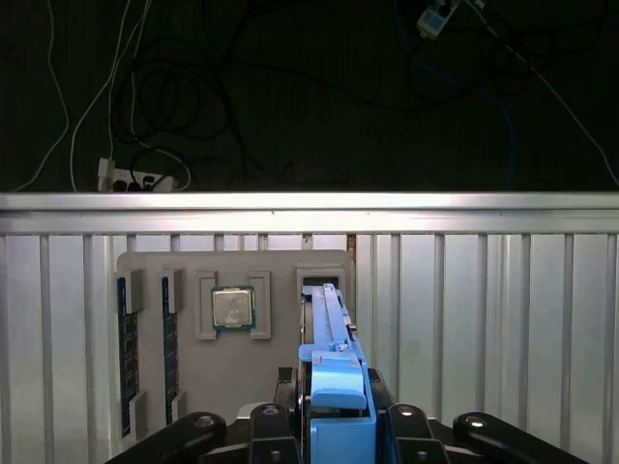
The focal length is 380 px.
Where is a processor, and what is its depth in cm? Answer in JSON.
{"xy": [233, 307], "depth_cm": 32.7}
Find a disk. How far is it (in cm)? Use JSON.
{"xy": [334, 382], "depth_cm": 12.3}
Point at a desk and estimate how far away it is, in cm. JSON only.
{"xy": [484, 330], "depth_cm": 35.2}
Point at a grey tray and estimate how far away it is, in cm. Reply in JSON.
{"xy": [281, 266], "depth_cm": 33.9}
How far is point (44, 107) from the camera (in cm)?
117.7
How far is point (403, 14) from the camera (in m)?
1.17
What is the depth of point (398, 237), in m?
0.35
